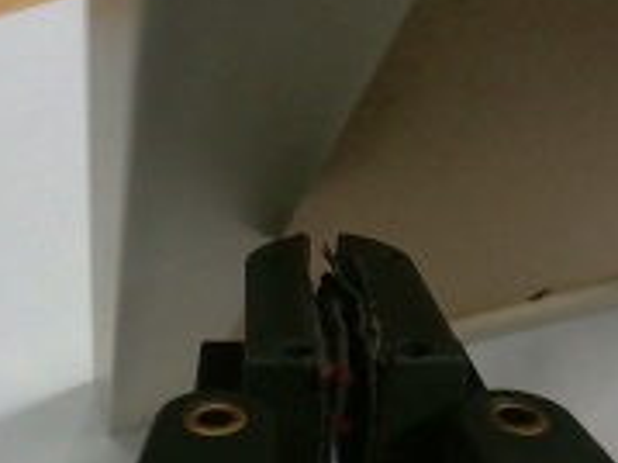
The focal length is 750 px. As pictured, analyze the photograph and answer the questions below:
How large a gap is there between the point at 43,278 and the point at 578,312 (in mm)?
178

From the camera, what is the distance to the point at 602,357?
24.7cm

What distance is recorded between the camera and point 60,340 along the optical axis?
22.1cm

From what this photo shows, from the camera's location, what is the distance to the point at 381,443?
82mm

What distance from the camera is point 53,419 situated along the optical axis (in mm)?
203

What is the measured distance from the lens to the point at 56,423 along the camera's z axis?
0.202m

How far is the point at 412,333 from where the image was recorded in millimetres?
84

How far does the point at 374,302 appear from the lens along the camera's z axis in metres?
0.091

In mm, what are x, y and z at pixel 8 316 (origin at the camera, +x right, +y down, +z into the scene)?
(-93, 26, 225)

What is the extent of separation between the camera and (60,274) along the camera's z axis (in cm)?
23.8

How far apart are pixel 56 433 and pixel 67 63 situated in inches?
6.94

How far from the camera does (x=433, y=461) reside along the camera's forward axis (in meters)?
0.081

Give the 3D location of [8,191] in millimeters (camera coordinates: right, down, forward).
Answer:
(-107, -14, 261)

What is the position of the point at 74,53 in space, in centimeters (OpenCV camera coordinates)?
(-10.2, -7.7, 32.3)

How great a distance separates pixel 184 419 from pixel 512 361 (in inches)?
7.38
